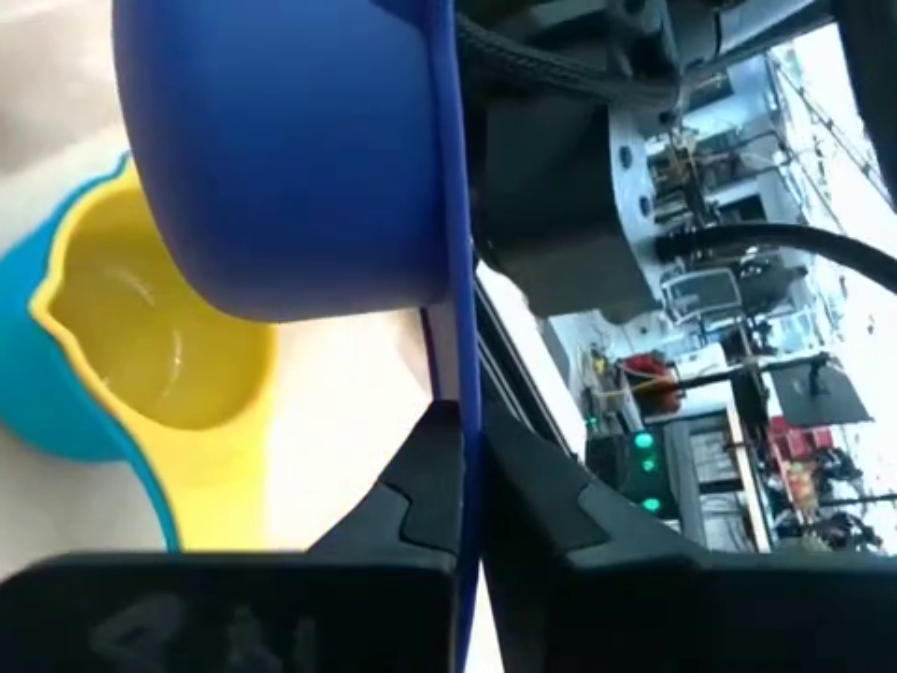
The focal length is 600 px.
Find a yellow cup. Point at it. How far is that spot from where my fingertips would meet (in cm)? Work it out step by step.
Where the fingertips would meet: pixel (456, 437), depth ≈ 10.9 cm
Yellow cup: pixel (170, 361), depth ≈ 22.3 cm
Ahead = object depth - fingertip depth = 22.3 - 10.9 = 11.4 cm
Right of the fingertips ≈ -9.5 cm
Down from the fingertips ≈ -0.8 cm
Distance = √(ahead² + right² + down²) = √(11.4² + (-9.5)² + (-0.8)²) = 14.9 cm
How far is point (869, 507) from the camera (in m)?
3.245
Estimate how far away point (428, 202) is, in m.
0.091
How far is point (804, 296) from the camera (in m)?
4.296
